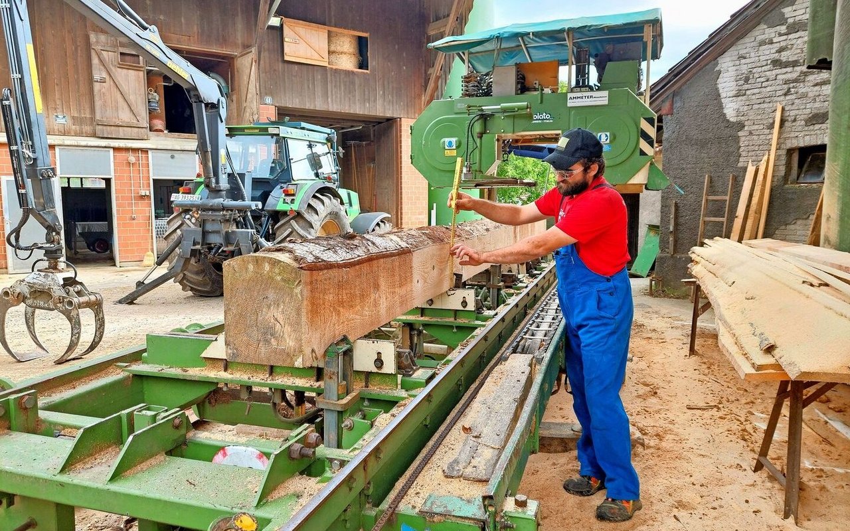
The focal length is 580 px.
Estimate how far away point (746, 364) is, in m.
2.506
